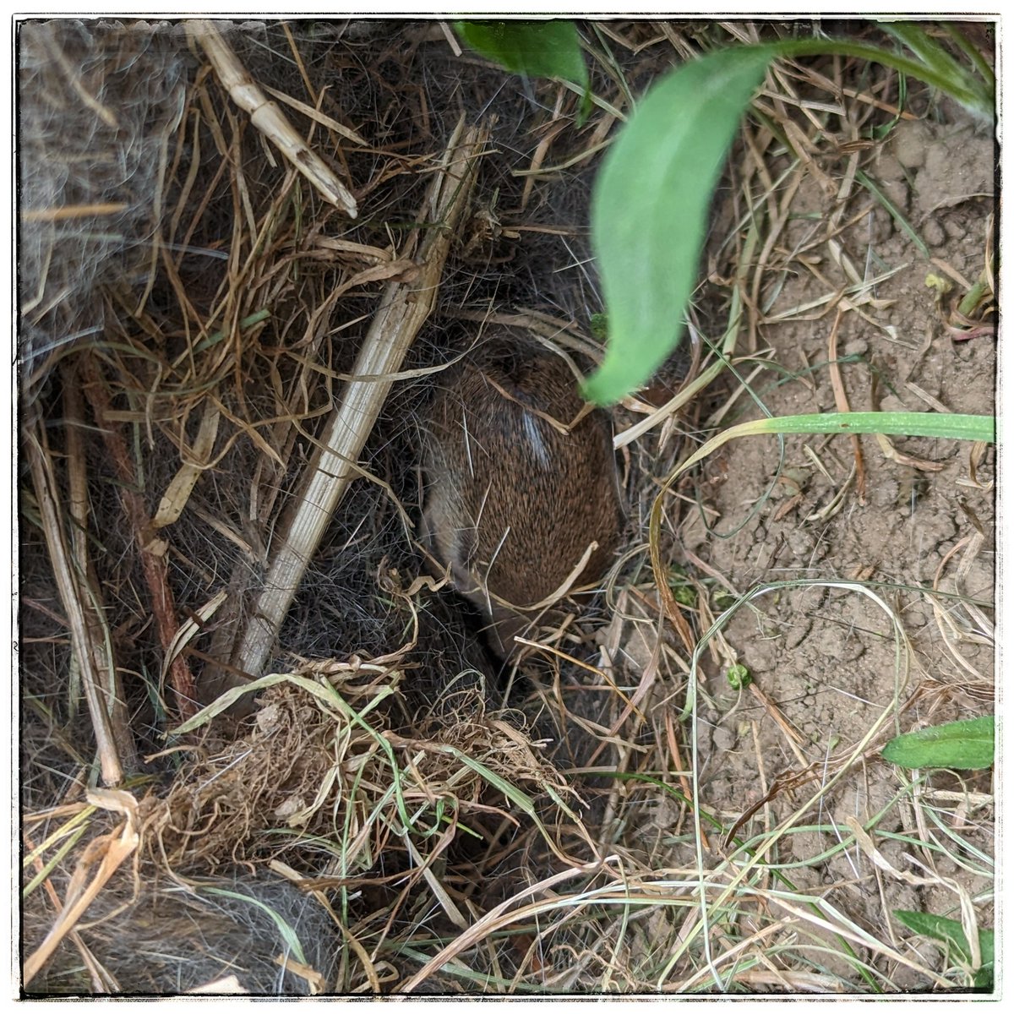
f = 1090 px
To pick up the pale bamboo-like stick @ (363,397), how wide is it across (mm)? Just the number. 9
Which is bigger, really: the pale bamboo-like stick @ (363,397) or the dried grass blade @ (69,594)? pale bamboo-like stick
Can I get the width of the baby bunny (mm)? Just the number. 49
Say which is more distant from the camera: the baby bunny or the dried grass blade @ (69,594). baby bunny
Looking at this photo, what's the depth of the pale bamboo-like stick @ (363,397) (mm)? Just the number. 258
